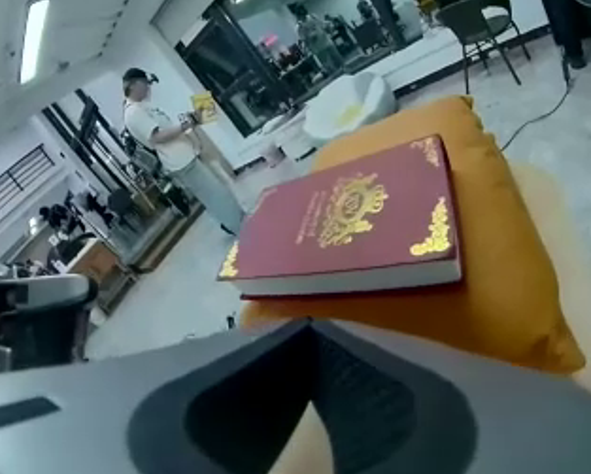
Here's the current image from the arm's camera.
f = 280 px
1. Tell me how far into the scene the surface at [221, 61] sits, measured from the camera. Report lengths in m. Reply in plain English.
The surface at [221, 61] sits 3.35 m from the camera.
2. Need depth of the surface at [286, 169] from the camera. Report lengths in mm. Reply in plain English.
The surface at [286, 169] sits 3071 mm from the camera.
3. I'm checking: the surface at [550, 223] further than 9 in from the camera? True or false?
true
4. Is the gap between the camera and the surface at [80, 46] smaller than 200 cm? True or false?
false
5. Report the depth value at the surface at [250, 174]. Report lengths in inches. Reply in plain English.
In this image, the depth of the surface at [250, 174] is roughly 149 in.
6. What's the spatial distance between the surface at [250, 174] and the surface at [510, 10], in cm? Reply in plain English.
The distance from the surface at [250, 174] to the surface at [510, 10] is 334 cm.
